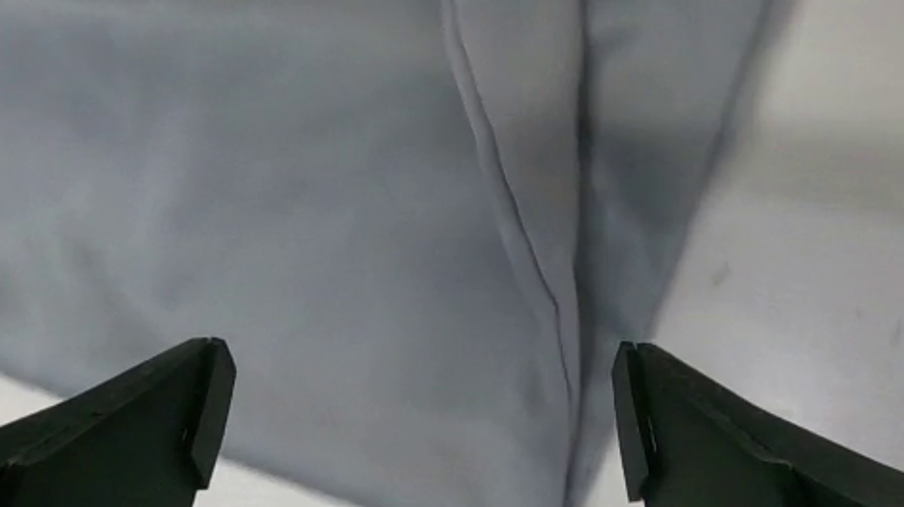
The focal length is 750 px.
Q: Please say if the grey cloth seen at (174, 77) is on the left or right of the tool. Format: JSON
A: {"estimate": "left"}
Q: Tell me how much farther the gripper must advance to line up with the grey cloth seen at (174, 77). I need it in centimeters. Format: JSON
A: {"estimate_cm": 10.1}
